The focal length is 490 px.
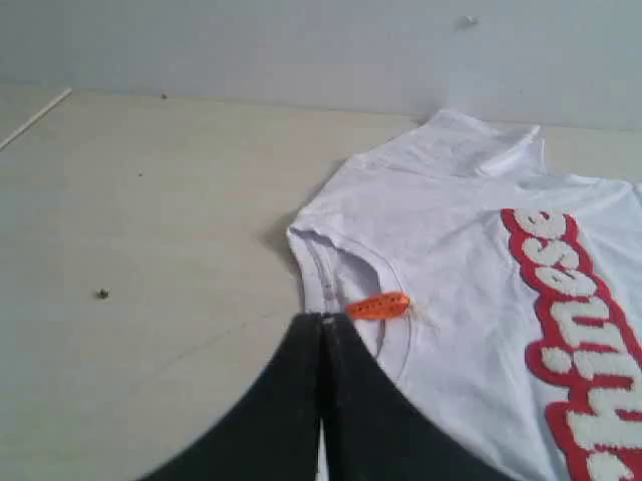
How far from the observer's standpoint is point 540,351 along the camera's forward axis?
33.6 centimetres

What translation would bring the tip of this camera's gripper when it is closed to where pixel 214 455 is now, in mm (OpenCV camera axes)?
(-15, -2, -56)

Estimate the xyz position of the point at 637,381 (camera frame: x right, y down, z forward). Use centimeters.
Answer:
(20.3, 10.4, 31.9)

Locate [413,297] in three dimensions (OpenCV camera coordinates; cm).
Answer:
(7.1, 5.9, 37.0)

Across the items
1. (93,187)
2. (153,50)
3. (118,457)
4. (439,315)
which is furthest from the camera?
(153,50)

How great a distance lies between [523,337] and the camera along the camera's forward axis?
34.6cm

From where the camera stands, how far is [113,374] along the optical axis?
0.308 metres

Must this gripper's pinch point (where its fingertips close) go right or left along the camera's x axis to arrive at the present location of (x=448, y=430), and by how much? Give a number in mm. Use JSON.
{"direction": "right", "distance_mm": 73}

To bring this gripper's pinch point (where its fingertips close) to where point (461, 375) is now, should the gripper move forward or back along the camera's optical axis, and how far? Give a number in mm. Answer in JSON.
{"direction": "forward", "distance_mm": 197}

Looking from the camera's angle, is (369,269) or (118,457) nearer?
(118,457)

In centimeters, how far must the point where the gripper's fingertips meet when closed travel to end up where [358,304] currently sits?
24.1

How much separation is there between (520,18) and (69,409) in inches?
23.25

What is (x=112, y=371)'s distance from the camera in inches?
12.19

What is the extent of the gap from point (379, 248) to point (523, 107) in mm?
365

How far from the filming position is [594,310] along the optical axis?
37.1 centimetres

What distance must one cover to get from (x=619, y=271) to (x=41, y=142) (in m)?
0.585

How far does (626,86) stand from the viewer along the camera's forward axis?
627mm

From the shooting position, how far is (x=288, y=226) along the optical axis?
0.441 meters

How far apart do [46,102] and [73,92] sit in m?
0.043

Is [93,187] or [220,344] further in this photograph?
[93,187]

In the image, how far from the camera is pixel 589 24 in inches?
22.85

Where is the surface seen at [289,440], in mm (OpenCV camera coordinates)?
(-4, 30, 67)

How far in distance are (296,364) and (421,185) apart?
43.9 cm

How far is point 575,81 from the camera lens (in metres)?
0.628

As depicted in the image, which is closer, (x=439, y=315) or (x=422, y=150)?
(x=439, y=315)

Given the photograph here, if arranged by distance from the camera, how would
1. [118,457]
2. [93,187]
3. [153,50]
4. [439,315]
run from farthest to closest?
[153,50], [93,187], [439,315], [118,457]

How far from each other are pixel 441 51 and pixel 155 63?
14.45 inches
